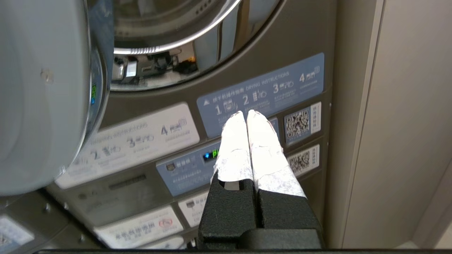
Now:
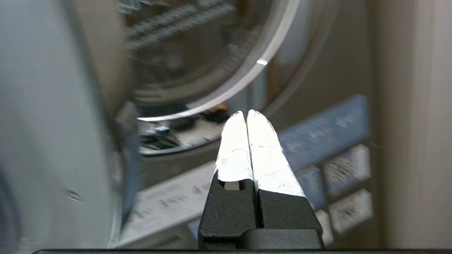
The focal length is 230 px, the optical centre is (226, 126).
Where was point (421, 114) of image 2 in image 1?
[371, 78]
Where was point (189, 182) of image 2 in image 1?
[157, 121]
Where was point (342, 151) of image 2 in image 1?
[300, 106]
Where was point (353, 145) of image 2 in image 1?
[312, 101]
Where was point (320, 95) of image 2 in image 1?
[285, 48]
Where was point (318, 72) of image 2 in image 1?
[285, 24]
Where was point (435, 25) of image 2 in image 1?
out of view
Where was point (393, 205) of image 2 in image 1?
[339, 159]
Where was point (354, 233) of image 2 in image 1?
[304, 181]
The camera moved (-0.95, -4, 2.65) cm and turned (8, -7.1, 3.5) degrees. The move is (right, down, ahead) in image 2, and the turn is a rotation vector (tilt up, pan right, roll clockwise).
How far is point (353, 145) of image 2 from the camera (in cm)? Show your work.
Match in image 1: (312, 101)
Lens distortion: small
Corrected for the turn = (312, 101) rotated by (-8, 7.1, -3.5) degrees = (345, 126)
Shift in y = 126 - 145 = -19 px
Pixels from centre = 126 - 126 = 0 px
Depth = (focal length * move down - pixels from centre * move ahead) / shift = (230 * (-4) - 0 * 2.65) / (-19) = (-920 - 0) / (-19) = -920 / (-19) = 48.4 cm
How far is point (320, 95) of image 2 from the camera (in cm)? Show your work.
Match in image 1: (285, 48)
Lens distortion: small
Corrected for the turn = (285, 48) rotated by (-8, 7.1, -3.5) degrees = (310, 76)
Shift in y = 76 - 95 = -19 px
Pixels from centre = 76 - 126 = -50 px
Depth = (focal length * move down - pixels from centre * move ahead) / shift = (230 * (-4) - (-50) * 2.65) / (-19) = (-920 - (-132.5)) / (-19) = -787.5 / (-19) = 41.4 cm
